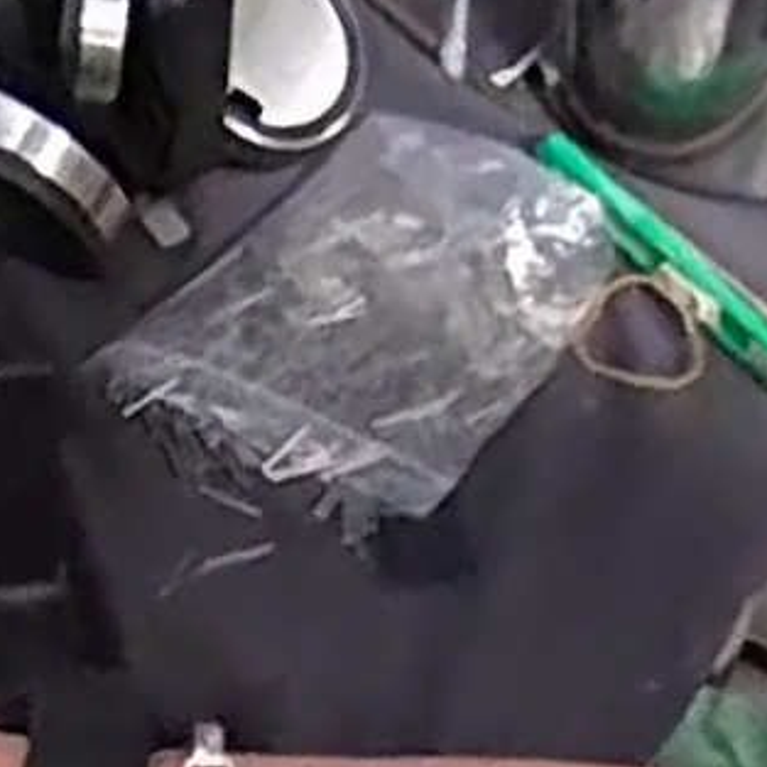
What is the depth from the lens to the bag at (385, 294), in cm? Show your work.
Opposite edges: (507, 145), (239, 464)
True size across the line of sight ~ 12.5 cm
Size in the image = sqrt((507 - 239)**2 + (464 - 145)**2) = 417 px
Focal length ~ 1920 px
Distance from the camera = focal length * true size / size in the image = 1920 * 12.5 / 417 = 57.6 cm
